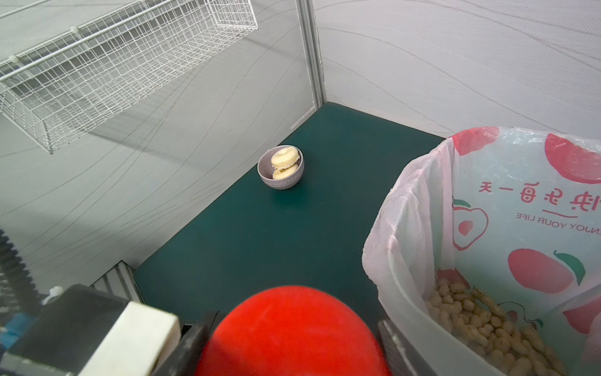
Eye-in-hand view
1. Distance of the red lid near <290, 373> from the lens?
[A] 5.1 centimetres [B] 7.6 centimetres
[B] 7.6 centimetres
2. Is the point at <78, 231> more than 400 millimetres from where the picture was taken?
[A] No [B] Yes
[B] Yes
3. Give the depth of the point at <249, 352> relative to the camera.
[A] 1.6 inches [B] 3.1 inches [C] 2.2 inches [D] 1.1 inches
[B] 3.1 inches
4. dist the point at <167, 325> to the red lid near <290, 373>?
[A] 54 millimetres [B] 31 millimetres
[A] 54 millimetres
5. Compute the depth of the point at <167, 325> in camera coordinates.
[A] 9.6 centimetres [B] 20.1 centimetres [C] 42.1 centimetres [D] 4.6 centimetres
[A] 9.6 centimetres
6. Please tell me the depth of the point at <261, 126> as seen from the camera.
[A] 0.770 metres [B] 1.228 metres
[A] 0.770 metres
